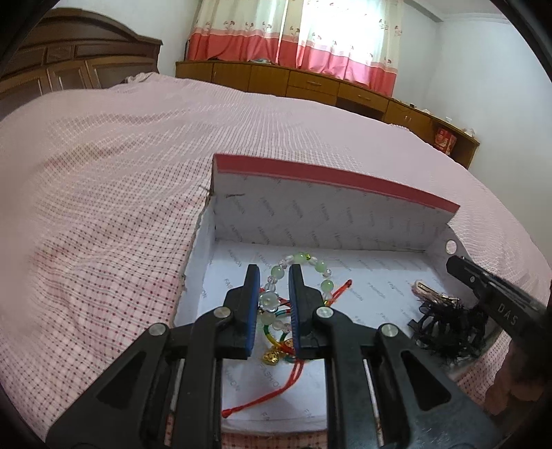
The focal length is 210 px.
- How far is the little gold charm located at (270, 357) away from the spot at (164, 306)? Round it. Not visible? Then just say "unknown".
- About 8 centimeters.
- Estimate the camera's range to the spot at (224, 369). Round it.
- About 11 centimeters.
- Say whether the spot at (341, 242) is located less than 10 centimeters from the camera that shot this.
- No.
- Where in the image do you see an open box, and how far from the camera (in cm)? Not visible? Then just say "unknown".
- (331, 193), 18 centimeters
